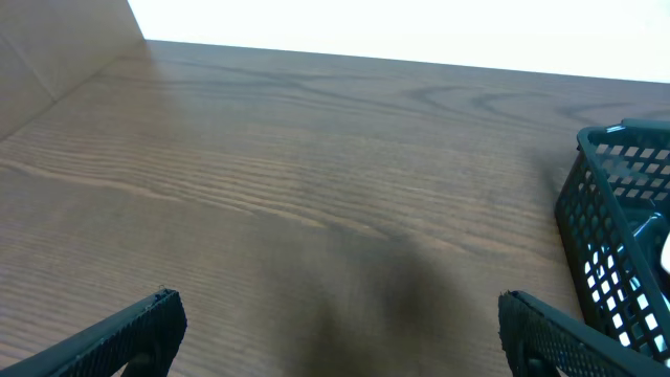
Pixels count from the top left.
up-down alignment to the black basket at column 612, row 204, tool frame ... Down 0.042 m
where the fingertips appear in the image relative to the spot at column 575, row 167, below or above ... Below
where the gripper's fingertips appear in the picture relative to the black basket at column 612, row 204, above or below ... Below
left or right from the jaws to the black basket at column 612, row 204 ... Right
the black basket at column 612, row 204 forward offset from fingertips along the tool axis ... 0.138 m
